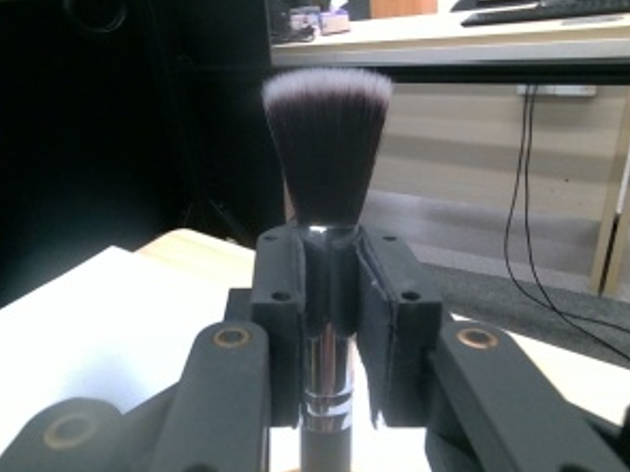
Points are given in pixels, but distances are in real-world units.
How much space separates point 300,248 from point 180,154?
1476 millimetres

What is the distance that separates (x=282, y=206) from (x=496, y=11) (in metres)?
0.87

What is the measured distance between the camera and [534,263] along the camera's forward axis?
154.8 cm

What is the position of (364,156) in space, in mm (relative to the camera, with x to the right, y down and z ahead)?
(9, -14, 85)

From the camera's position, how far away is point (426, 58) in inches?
39.48

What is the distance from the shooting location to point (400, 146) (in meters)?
1.53

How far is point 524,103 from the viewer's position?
1.26 metres

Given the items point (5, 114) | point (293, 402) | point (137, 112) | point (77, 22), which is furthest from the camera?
point (137, 112)

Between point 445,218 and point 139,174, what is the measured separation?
1.08 meters

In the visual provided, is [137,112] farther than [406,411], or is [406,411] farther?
[137,112]

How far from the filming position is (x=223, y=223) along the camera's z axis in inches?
61.47

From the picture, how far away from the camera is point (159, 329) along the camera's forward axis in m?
0.42

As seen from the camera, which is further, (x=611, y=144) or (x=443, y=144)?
(x=443, y=144)

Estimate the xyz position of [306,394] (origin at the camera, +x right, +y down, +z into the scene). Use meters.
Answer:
(-0.002, 0.031, 0.091)

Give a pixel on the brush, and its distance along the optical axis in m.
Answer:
[325,150], 0.085 m

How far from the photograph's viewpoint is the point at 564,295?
148.1 centimetres

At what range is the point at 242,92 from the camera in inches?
49.82

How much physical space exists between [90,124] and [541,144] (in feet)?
4.11
